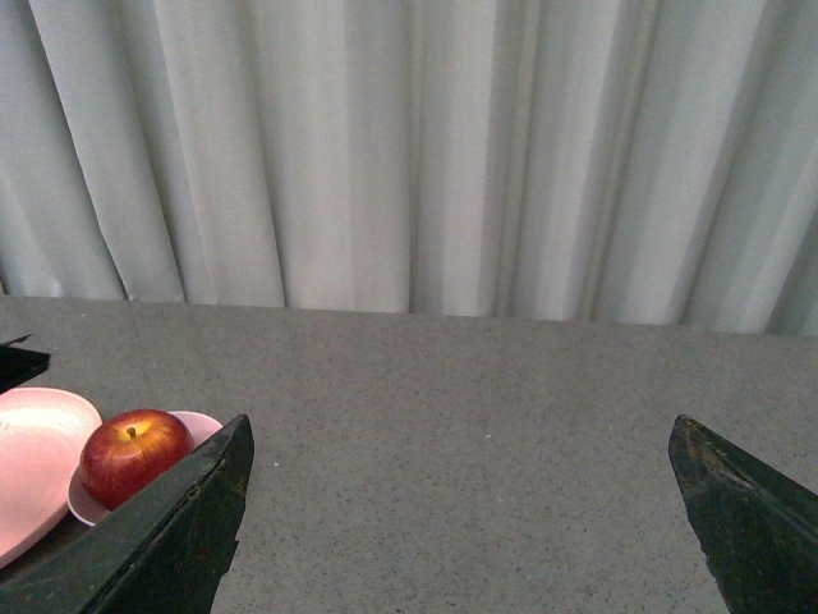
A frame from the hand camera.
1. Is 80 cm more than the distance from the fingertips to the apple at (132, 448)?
Yes.
